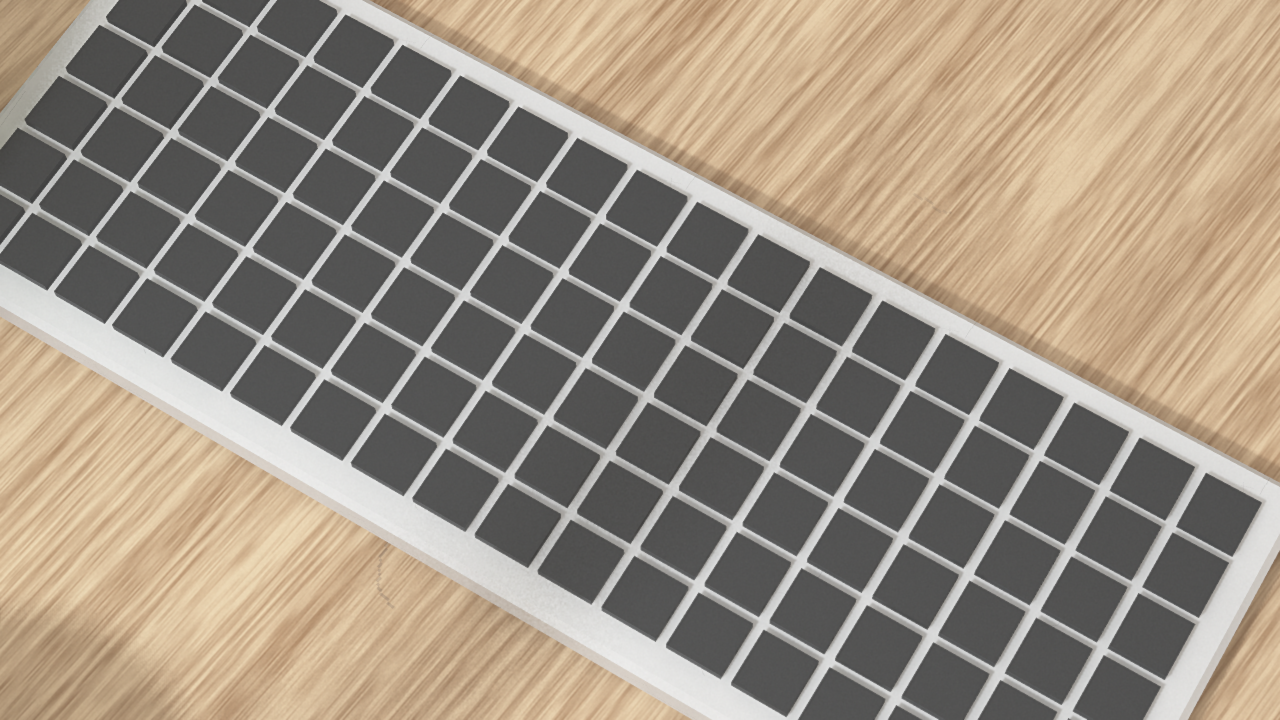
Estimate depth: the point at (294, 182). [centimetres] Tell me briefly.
I'd say 72.9 centimeters.
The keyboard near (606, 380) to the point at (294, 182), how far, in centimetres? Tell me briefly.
roughly 10.4 centimeters
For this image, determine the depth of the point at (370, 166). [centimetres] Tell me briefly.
The camera is 73.1 centimeters from the point at (370, 166).
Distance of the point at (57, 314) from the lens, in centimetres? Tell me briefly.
That's 71.4 centimeters.
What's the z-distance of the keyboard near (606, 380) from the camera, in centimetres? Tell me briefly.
Around 70.1 centimeters.
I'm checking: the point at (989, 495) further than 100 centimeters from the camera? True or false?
false
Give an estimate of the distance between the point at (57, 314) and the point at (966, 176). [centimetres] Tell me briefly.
About 25.0 centimeters apart.
